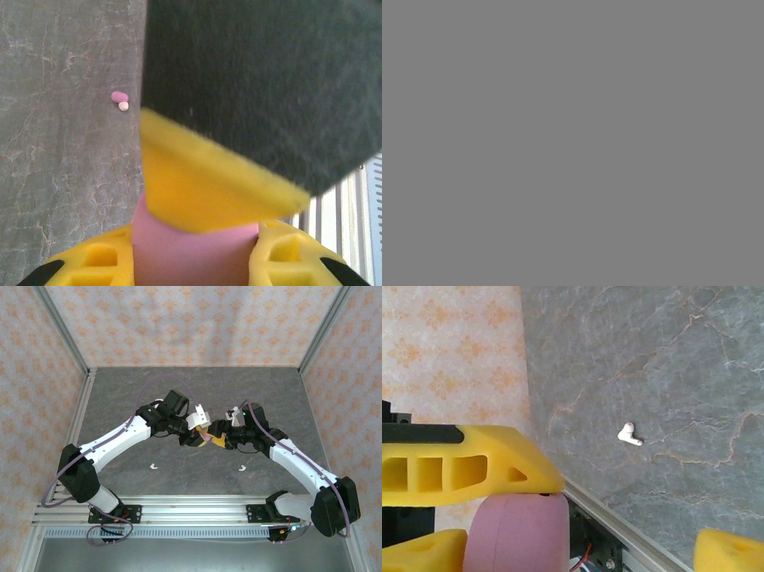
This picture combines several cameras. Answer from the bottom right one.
Is the case @ (515, 559) located on the left relative to the gripper in this image? (Y/N) Y.
